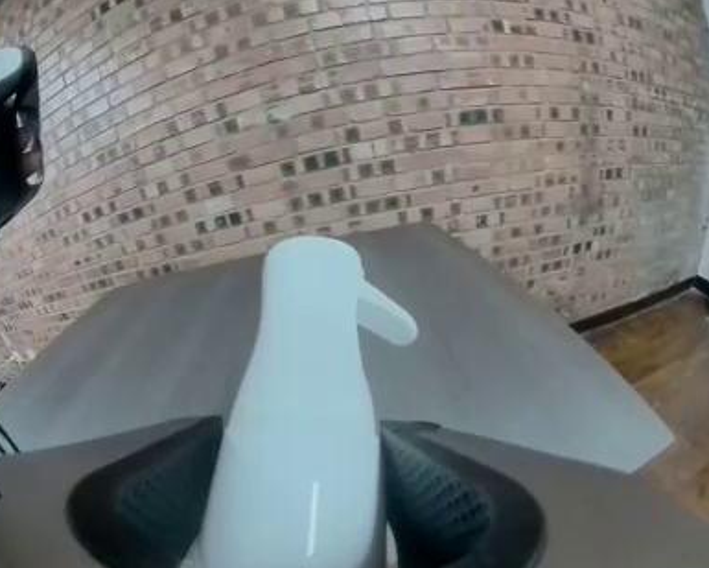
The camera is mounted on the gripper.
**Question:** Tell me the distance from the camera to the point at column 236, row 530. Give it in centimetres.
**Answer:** 5.8 centimetres.

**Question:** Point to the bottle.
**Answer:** column 302, row 426

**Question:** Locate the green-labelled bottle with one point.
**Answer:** This photo doesn't show any green-labelled bottle.

